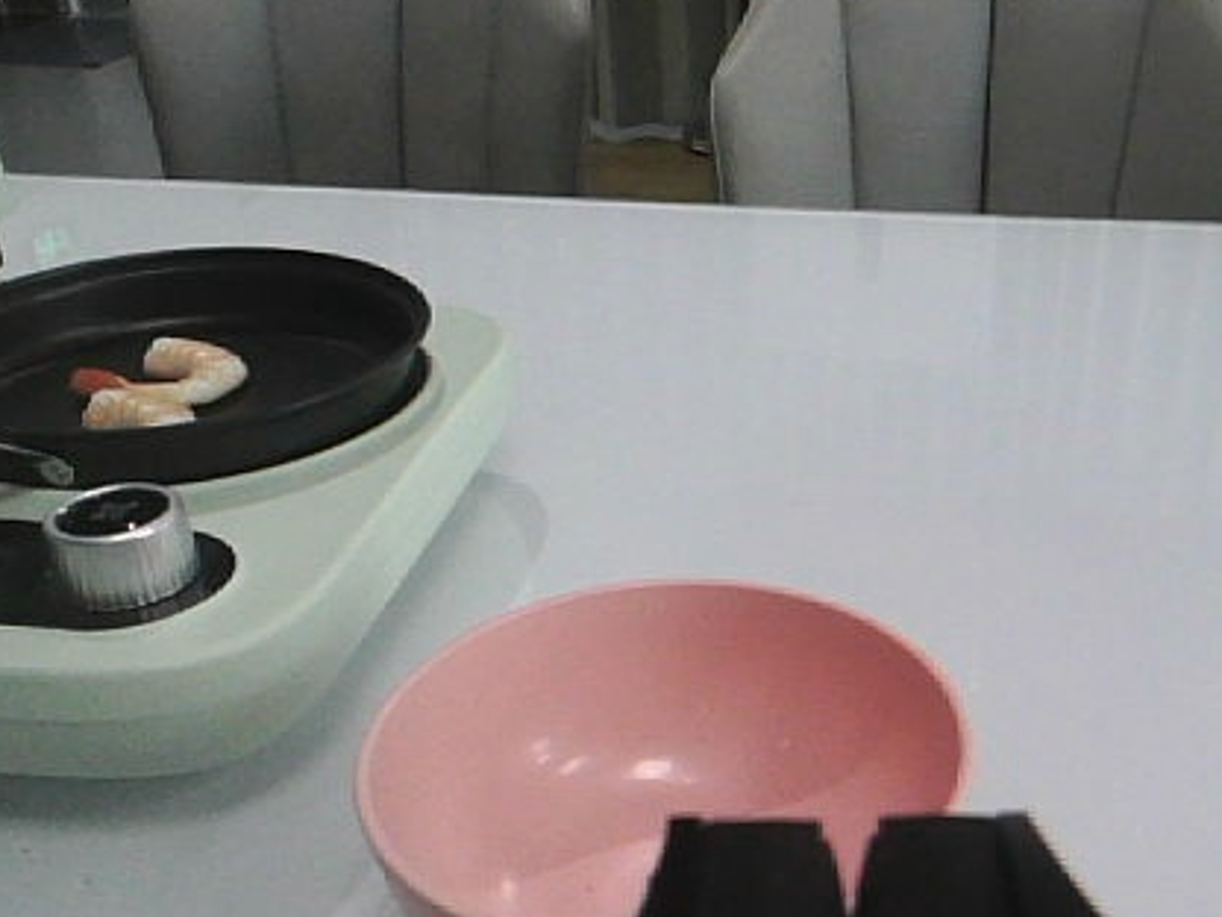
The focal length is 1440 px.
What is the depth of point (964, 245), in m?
0.839
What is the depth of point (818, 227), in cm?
86.3
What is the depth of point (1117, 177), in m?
1.274
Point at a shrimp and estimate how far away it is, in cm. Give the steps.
Pixel: (201, 374)
Edge pixels: (145, 371), (245, 371)
Apparent span = 245 - 145 = 100 px
True span ~ 3.2 cm
Depth = focal length * true span / apparent span = 1440 * 3.2 / 100 = 46.1 cm
